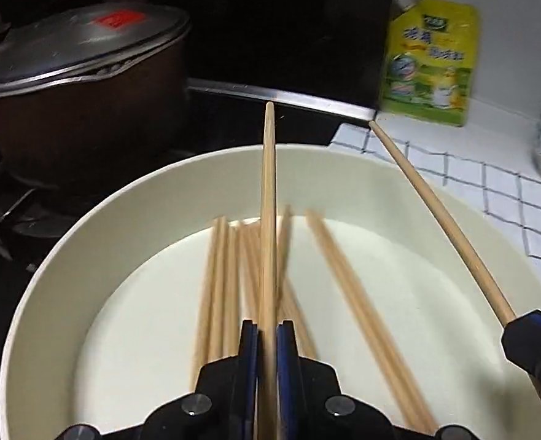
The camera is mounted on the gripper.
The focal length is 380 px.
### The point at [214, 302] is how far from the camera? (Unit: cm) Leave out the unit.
22.3

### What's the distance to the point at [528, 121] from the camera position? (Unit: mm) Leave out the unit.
450

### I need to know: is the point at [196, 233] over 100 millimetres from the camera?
yes

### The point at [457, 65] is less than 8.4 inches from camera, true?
no

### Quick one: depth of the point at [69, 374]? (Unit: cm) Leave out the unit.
18.0

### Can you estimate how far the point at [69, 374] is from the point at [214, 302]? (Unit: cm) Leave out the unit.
9.9

